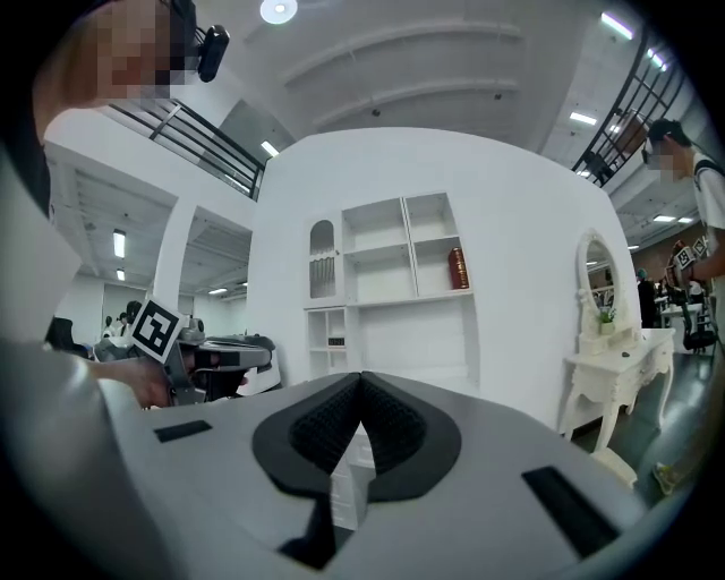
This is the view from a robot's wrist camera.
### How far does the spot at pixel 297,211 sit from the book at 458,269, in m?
1.63 meters

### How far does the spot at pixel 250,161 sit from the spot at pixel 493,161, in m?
3.22 meters

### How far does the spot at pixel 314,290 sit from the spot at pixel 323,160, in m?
1.65 meters

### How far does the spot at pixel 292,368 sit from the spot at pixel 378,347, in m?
0.82 meters

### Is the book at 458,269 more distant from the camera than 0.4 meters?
Yes

